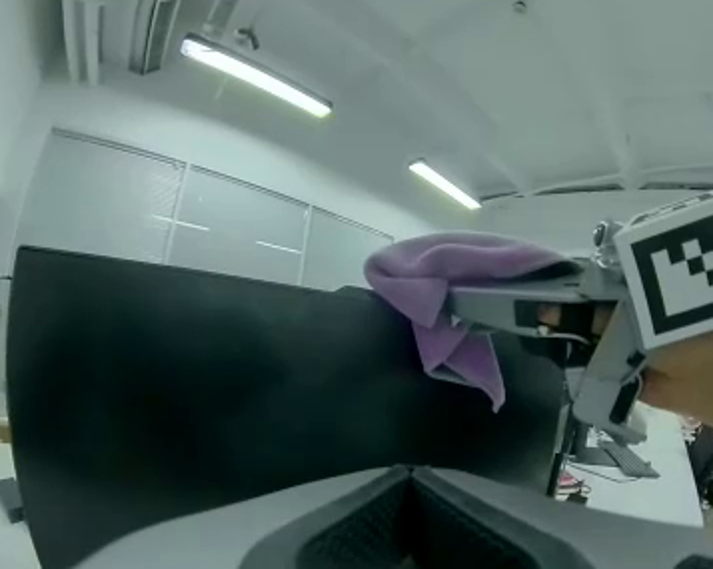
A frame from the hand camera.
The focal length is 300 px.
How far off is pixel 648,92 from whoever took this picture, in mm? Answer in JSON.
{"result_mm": 1766}
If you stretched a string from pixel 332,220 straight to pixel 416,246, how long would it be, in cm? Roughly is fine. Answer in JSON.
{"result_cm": 313}
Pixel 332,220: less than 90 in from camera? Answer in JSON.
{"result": false}
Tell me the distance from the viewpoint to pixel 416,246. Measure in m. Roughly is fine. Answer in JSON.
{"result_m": 0.23}
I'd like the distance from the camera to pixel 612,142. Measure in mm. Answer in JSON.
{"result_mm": 2339}
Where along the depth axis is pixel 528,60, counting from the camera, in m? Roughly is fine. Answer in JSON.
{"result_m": 2.12}
